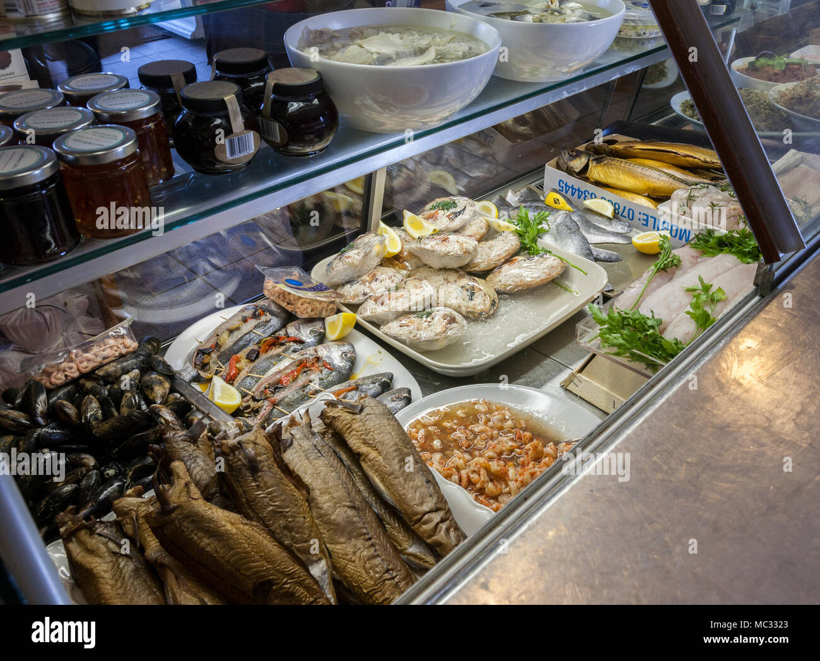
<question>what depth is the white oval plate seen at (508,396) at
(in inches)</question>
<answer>47.9 in</answer>
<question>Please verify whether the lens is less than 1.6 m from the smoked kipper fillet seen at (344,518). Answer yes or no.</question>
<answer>Yes</answer>
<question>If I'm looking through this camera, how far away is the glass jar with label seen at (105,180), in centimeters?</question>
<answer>78.5 cm</answer>
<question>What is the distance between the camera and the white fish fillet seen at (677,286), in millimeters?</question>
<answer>1291 mm</answer>
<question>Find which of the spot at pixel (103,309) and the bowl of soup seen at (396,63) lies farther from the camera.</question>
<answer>The spot at pixel (103,309)</answer>
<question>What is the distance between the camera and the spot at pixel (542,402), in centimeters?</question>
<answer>121.0 cm</answer>
